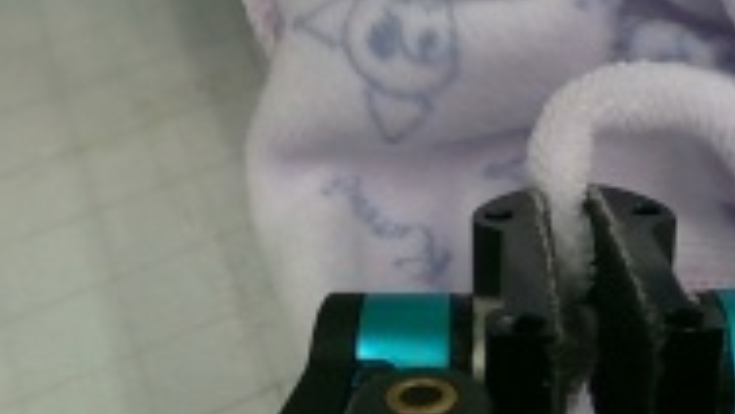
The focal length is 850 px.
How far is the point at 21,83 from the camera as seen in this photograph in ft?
0.745

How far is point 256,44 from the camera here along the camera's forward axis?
0.738 ft

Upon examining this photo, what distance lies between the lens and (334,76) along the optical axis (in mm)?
144

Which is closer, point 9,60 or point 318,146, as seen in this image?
point 318,146

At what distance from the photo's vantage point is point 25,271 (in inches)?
7.62

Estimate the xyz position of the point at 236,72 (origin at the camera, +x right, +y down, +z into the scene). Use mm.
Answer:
(-32, -34, 220)

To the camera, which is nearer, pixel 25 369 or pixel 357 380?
pixel 357 380

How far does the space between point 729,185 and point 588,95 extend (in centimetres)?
2.9

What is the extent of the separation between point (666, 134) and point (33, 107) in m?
0.162

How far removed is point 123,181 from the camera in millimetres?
205

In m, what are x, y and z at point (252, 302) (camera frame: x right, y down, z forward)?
(-0.023, 0.020, 0.181)

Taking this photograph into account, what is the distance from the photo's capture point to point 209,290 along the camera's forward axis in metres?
0.184

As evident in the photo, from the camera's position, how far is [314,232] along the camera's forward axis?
0.485 ft

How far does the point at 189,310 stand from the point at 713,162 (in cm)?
11.0

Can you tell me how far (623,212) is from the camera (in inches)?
3.70

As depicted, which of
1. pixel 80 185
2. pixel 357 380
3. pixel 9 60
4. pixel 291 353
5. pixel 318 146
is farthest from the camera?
pixel 9 60

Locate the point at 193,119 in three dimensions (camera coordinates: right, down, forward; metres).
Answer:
(-0.041, -0.021, 0.213)

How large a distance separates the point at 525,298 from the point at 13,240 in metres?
0.151

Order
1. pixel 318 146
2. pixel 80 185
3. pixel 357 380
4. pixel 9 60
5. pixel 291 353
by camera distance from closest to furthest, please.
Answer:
pixel 357 380 → pixel 318 146 → pixel 291 353 → pixel 80 185 → pixel 9 60

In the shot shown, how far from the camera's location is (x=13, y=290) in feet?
0.627

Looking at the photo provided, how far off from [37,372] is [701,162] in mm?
135

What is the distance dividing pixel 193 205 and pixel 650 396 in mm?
140
